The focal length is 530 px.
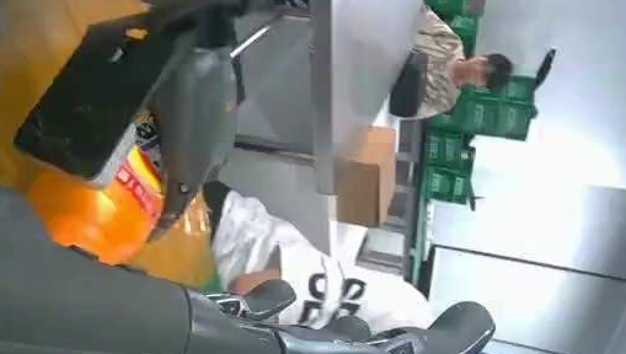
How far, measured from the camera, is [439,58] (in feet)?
9.265

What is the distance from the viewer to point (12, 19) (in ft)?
1.333

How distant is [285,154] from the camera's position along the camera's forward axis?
137.9 centimetres

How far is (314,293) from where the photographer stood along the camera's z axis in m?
0.928

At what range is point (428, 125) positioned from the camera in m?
3.929

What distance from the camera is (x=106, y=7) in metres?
0.497

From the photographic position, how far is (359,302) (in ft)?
3.054
